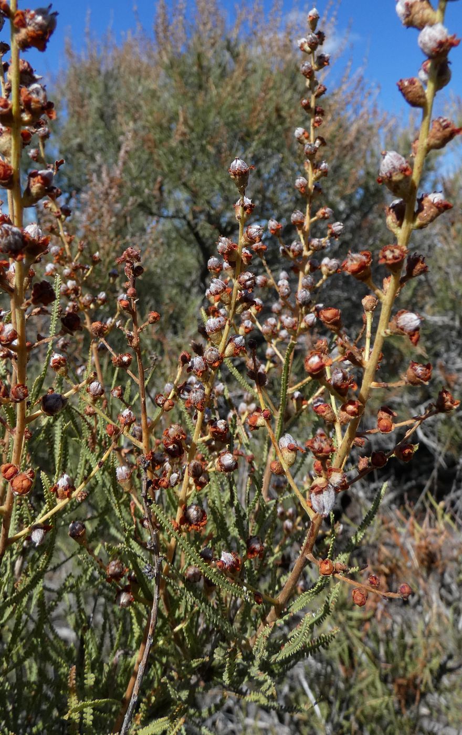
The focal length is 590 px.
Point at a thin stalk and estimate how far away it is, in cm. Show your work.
Position in the image: (210, 387)
Endpoints: (166, 571), (242, 196)
Apparent span = √((242 - 166)² + (571 - 196)²) = 383 px
Physical span ≈ 11.0 cm
Distance = focal length · physical span / apparent span = 590 · 11.0 / 383 = 16.9 cm
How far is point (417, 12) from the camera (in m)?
0.121
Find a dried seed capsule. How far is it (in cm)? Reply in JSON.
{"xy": [395, 174], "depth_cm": 12.0}
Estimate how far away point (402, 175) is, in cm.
12.1
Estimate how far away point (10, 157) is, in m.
0.129
